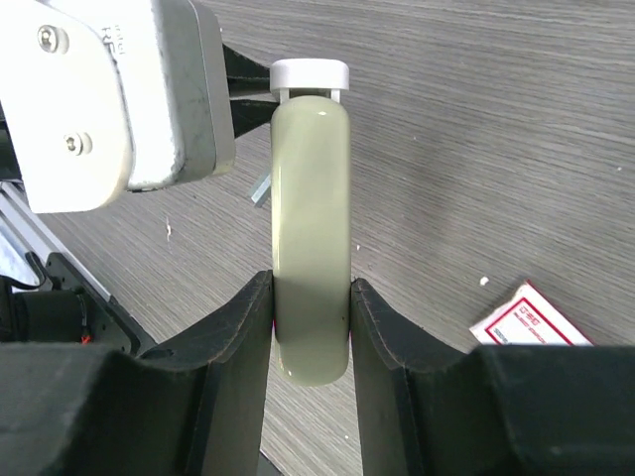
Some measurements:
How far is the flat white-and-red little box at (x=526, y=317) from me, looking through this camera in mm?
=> 193 millimetres
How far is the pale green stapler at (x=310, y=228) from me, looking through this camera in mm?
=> 132 millimetres
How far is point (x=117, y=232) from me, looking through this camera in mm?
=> 411 millimetres
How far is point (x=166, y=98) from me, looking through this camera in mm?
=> 78 millimetres
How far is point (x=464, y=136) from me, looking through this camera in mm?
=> 226 millimetres
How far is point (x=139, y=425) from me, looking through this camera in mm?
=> 45 millimetres
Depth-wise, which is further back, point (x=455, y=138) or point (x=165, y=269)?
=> Point (x=165, y=269)
